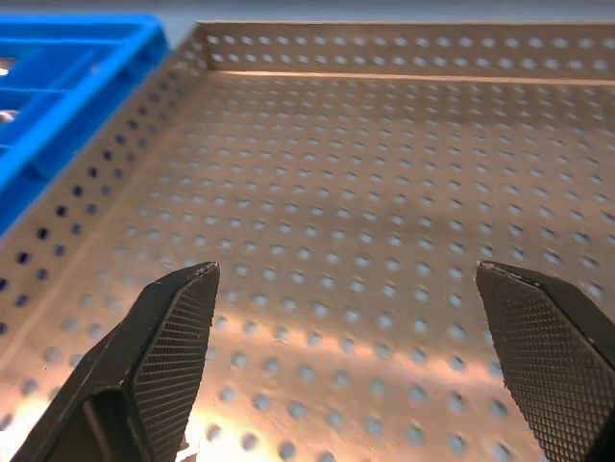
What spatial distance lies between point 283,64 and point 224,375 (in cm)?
26.9

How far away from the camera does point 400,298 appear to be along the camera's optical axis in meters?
0.197

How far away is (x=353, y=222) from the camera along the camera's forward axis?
0.231 metres

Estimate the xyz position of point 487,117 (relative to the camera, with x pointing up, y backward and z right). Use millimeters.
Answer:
(82, -278, 138)

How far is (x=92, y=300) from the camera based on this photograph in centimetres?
21.5

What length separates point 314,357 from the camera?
0.596ft

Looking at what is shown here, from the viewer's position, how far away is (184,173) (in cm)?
27.5

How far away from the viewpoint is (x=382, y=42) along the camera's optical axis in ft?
1.022

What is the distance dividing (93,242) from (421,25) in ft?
0.955

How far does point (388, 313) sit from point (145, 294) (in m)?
0.142

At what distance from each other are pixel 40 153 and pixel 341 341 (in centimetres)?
20.0

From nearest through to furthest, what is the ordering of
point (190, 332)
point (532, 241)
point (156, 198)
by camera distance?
point (190, 332) < point (532, 241) < point (156, 198)

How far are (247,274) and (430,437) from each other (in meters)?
0.120

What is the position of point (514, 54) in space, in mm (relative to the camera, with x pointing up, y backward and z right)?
(139, -299, 170)

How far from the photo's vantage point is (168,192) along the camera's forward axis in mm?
265

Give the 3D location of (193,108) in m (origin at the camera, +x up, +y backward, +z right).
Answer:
(0.103, -0.323, -0.091)

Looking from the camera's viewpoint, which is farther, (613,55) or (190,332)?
(613,55)

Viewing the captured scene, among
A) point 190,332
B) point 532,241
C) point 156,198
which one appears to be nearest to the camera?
point 190,332

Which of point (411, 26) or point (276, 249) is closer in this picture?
point (276, 249)

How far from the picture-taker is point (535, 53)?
295 millimetres

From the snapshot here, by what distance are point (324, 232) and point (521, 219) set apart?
0.377 feet

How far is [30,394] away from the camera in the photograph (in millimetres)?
187
